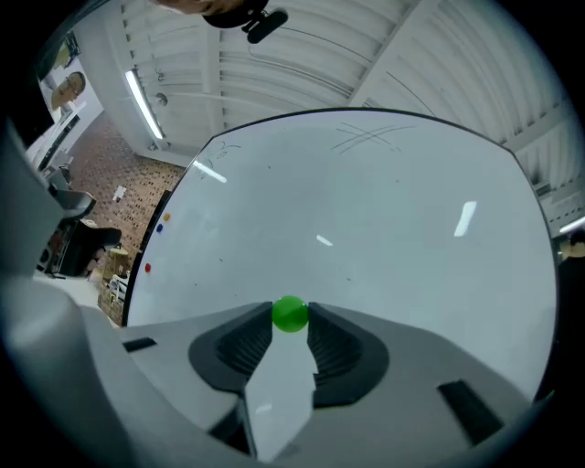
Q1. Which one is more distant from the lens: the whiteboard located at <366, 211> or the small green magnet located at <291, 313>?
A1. the whiteboard

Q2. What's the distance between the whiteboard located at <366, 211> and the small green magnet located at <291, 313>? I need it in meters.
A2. 0.158 m

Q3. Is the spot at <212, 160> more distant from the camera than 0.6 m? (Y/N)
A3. N

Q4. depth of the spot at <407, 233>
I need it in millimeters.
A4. 149 mm

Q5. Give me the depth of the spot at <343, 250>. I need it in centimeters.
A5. 16.6 cm

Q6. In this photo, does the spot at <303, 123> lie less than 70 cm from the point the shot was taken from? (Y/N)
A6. Y

